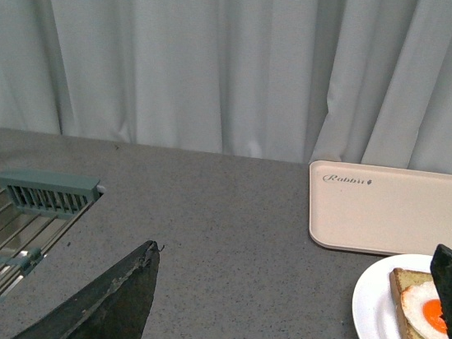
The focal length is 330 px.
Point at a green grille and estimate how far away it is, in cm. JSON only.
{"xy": [44, 201], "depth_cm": 61.5}
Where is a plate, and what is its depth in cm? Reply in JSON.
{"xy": [373, 313], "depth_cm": 38.0}
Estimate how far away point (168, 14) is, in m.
0.590
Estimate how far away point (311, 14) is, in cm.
55.5
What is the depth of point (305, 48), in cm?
58.4
